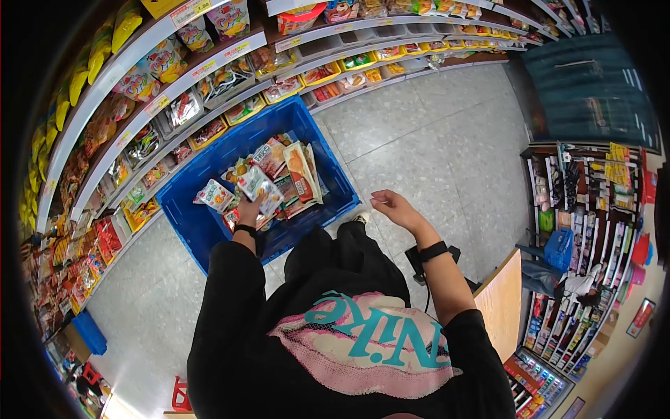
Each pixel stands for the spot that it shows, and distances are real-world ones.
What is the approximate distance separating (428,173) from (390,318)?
1.441m

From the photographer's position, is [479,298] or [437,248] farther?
[479,298]

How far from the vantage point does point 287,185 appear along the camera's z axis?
2.610ft

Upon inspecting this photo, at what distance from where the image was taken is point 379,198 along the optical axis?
554mm

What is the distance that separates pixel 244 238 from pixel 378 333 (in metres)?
0.400

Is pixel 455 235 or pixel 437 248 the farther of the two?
pixel 455 235

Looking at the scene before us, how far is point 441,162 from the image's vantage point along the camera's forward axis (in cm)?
152.3

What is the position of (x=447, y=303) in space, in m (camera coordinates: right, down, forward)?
(0.197, 0.168, 0.354)

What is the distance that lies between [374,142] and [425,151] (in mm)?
412

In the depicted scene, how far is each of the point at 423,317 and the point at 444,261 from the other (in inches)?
5.79

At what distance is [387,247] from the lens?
1561 mm

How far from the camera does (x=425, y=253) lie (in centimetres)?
44.2

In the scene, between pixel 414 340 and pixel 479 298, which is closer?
pixel 414 340

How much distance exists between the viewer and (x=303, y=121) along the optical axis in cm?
64.6

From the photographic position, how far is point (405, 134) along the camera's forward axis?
1.409m

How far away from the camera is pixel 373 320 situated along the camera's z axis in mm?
272

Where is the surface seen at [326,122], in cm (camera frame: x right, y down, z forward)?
(-12.1, -61.4, 130.5)

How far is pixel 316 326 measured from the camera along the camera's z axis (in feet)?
0.784

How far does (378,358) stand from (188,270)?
5.124 feet

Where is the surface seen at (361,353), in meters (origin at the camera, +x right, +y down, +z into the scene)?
(0.021, 0.166, 0.220)

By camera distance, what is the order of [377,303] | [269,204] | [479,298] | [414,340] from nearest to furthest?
[414,340] → [377,303] → [269,204] → [479,298]

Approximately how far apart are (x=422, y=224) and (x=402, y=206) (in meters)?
0.065

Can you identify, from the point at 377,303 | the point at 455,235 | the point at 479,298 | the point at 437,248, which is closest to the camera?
the point at 377,303
